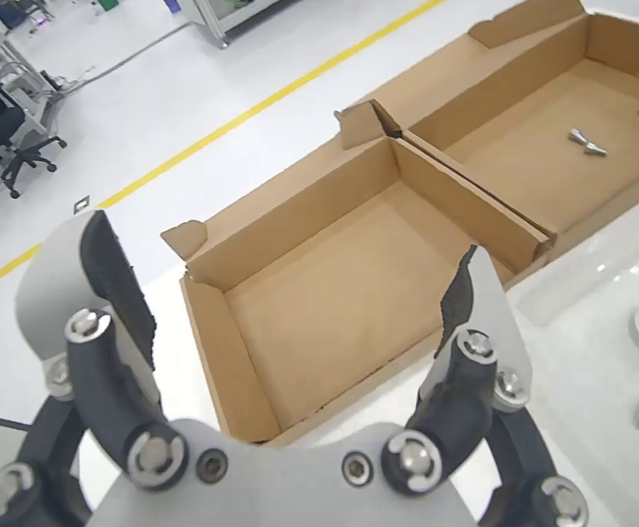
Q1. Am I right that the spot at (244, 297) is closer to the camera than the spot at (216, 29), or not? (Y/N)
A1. Y

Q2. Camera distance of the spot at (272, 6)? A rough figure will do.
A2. ~2.78 m

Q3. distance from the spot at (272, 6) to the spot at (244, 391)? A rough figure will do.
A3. ~3.45 m

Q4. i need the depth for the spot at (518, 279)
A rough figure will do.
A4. ~0.32 m

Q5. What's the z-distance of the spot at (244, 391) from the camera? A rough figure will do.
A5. ~0.34 m

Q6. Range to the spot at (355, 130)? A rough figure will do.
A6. ~0.53 m

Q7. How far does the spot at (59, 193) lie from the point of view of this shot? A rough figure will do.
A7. ~2.22 m

